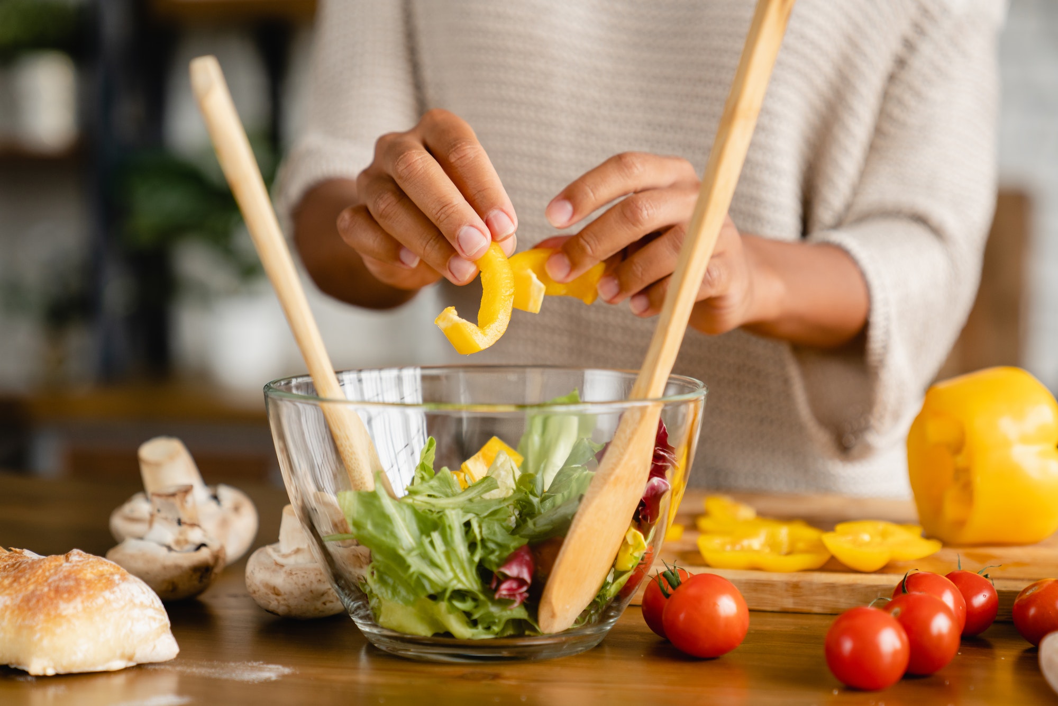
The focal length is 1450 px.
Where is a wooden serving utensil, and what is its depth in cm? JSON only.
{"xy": [279, 265], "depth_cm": 63.1}
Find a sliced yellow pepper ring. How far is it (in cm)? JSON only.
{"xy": [765, 546], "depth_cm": 80.1}
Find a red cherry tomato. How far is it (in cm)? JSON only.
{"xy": [705, 616], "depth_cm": 64.6}
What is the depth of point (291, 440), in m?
0.66
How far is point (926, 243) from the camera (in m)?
1.06
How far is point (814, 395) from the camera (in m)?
1.09
